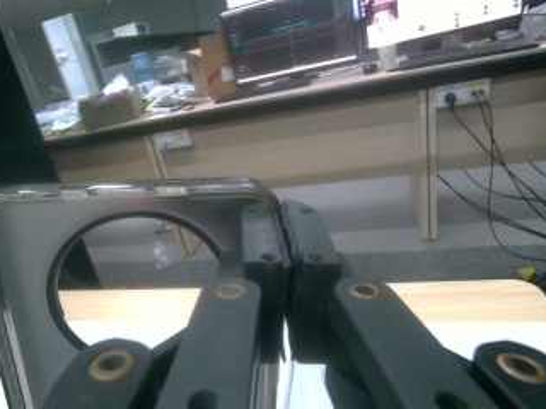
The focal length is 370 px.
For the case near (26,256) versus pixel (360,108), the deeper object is pixel (360,108).
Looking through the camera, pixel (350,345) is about 0.064 m away.
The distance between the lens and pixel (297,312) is 0.080 m.
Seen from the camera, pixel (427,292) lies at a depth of 0.456 m.
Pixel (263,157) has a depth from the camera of 1.683 m.
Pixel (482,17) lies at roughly 1.557 m from the camera.
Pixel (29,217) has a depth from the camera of 0.121 m.
